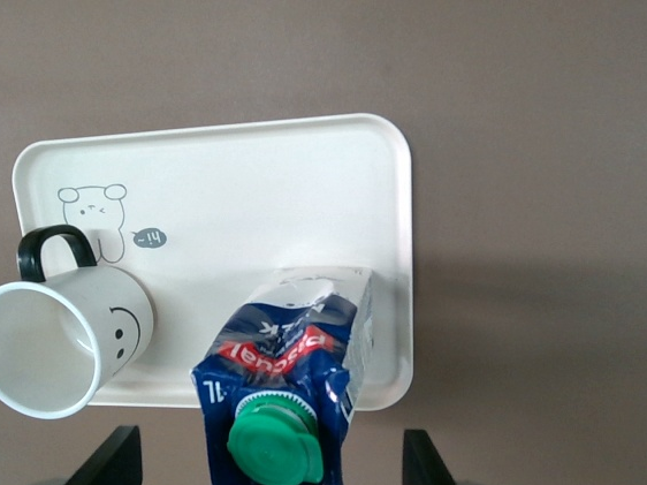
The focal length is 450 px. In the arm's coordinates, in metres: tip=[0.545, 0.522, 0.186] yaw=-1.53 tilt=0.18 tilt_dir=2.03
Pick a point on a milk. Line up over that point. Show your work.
Milk: pixel (292, 345)
Going straight down, the gripper lands at: (276, 440)
Offset right in the picture ≈ 0.002 m
Offset up in the picture ≈ 0.028 m
Picture right, in the arm's axes = (cos(yaw), sin(yaw)) = (cos(-1.53), sin(-1.53)) = (0.041, -0.999)
Picture up, in the arm's axes = (-sin(yaw), cos(yaw)) = (0.999, 0.041)
Move = offset right × picture right + offset up × picture up = 0.002 × (0.041, -0.999) + 0.028 × (0.999, 0.041) = (0.028, -0.001) m
Goal = tip + move = (0.545, 0.522) + (0.028, -0.001) = (0.573, 0.521) m
Distance to move = √(0.028² + (-0.001)²) = 0.028 m
Lined up already (within 0.02 m)? 0.028 ≥ 0.02, so no
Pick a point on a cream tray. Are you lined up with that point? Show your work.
Cream tray: pixel (280, 195)
Going straight down, the gripper lands at: (276, 440)
Offset right in the picture ≈ -0.034 m
Offset up in the picture ≈ 0.088 m
Picture right, in the arm's axes = (cos(yaw), sin(yaw)) = (cos(-1.53), sin(-1.53)) = (0.041, -0.999)
Picture up, in the arm's axes = (-sin(yaw), cos(yaw)) = (0.999, 0.041)
Move = offset right × picture right + offset up × picture up = -0.034 × (0.041, -0.999) + 0.088 × (0.999, 0.041) = (0.087, 0.038) m
Goal = tip + move = (0.545, 0.522) + (0.087, 0.038) = (0.632, 0.560) m
Distance to move = √(0.087² + 0.038²) = 0.095 m
Lined up (within 0.02 m)? 0.095 ≥ 0.02, so no
